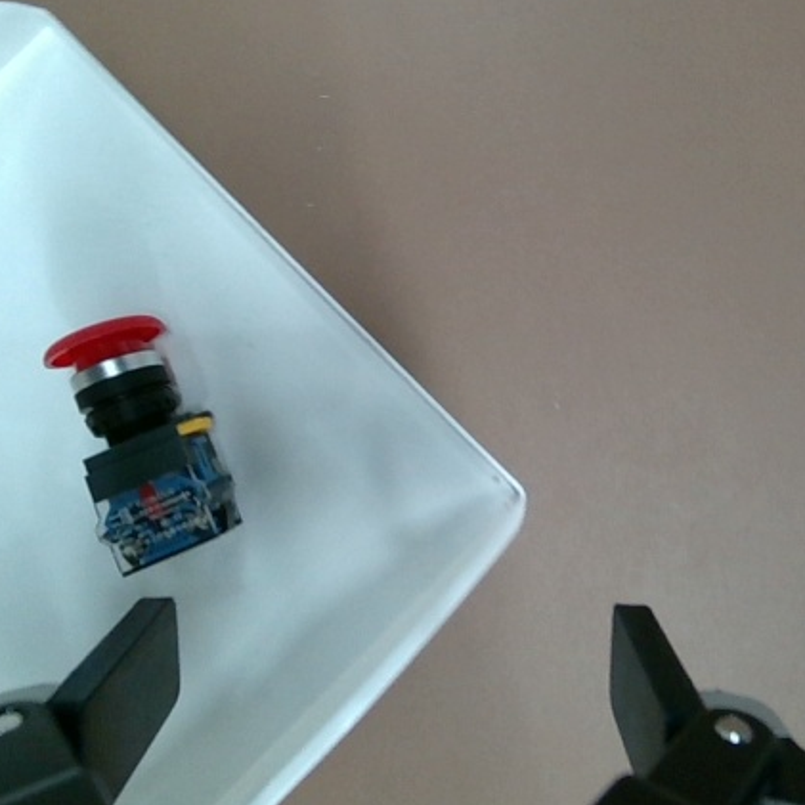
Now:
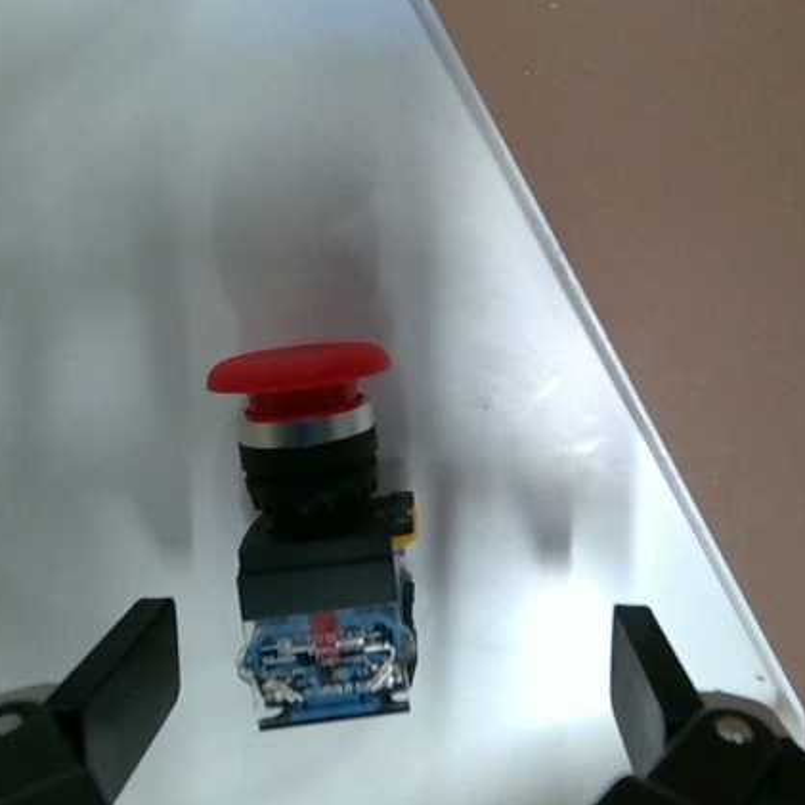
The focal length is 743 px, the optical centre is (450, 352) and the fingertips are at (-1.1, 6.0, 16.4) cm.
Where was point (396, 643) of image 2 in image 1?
[198, 493]
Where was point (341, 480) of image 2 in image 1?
[139, 397]
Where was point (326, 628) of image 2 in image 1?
[148, 494]
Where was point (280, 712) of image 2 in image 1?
[136, 563]
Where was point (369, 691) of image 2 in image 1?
[187, 531]
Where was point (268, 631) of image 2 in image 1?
[112, 506]
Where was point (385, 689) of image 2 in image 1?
[197, 527]
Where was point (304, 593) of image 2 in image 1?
[128, 474]
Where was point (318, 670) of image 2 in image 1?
[150, 524]
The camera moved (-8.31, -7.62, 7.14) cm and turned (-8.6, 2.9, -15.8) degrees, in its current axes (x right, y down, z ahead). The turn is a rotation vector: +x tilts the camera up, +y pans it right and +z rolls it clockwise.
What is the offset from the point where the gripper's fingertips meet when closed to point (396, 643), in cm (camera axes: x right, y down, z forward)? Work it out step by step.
In image 1: (198, 493)
Lens distortion: small
With the camera's turn undone = (198, 493) rotated by (8.6, -2.9, 15.8) degrees = (144, 303)
Disparity in y = 303 - 643 = -340 px
Pixels from centre = 303 - 352 = -49 px
Depth = (focal length * move down - pixels from centre * move ahead) / disparity = (743 * (-7.62) - (-49) * 7.14) / (-340) = (-5661.66 - (-349.86)) / (-340) = -5311.8 / (-340) = 15.6 cm
Right of the camera = (x - centre x) * depth / focal length = (396 - 450) * 15.6 / 743 = -1.1 cm
Down from the camera = (y - centre y) * depth / focal length = (643 - 352) * 15.6 / 743 = 6.1 cm
Offset = (right, down, depth) - fingertips = (-1.1, 6.1, 15.6) - (-1.1, 6.0, 16.4) = (0.0, 0.1, -0.8) cm
Between the fingers? yes
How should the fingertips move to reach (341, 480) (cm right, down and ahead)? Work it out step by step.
In image 1: (139, 397)
Lens distortion: small
With the camera's turn undone = (139, 397) rotated by (8.6, -2.9, 15.8) degrees = (106, 192)
Disparity in y = 192 - 480 = -288 px
Pixels from centre = 192 - 352 = -160 px
Depth = (focal length * move down - pixels from centre * move ahead) / disparity = (743 * (-7.62) - (-160) * 7.14) / (-288) = (-5661.66 - (-1142.4)) / (-288) = -4519.26 / (-288) = 15.7 cm
Right of the camera = (x - centre x) * depth / focal length = (341 - 450) * 15.7 / 743 = -2.3 cm
Down from the camera = (y - centre y) * depth / focal length = (480 - 352) * 15.7 / 743 = 2.7 cm
Offset = (right, down, depth) - fingertips = (-2.3, 2.7, 15.7) - (-1.1, 6.0, 16.4) = (-1.2, -3.3, -0.7) cm
Between the fingers? no
